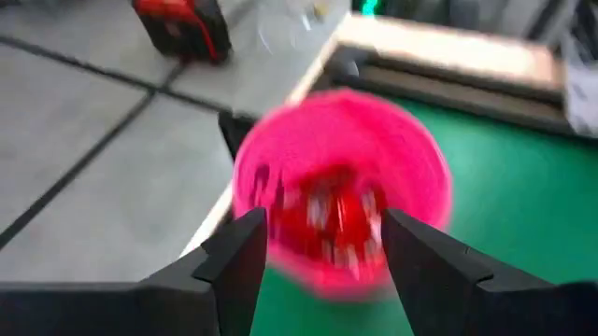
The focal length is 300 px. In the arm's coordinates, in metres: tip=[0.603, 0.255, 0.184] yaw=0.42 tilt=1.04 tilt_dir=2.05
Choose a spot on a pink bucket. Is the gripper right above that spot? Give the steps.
Pink bucket: pixel (410, 160)
Going straight down, the gripper lands at: (333, 285)
Gap right in the image ≈ 0.067 m
Gap up in the image ≈ 0.104 m
Image right, in the arm's axes = (cos(yaw), sin(yaw)) = (cos(0.42), sin(0.42)) = (0.913, 0.408)
Image up, in the arm's axes = (-sin(yaw), cos(yaw)) = (-0.408, 0.913)
Move = gap right × image right + gap up × image up = 0.067 × (0.913, 0.408) + 0.104 × (-0.408, 0.913) = (0.019, 0.122) m
Target = tip + move = (0.603, 0.255) + (0.019, 0.122) = (0.622, 0.377) m
Length of the move = √(0.019² + 0.122²) = 0.123 m
Lined up (within 0.02 m)? 0.123 ≥ 0.02, so no
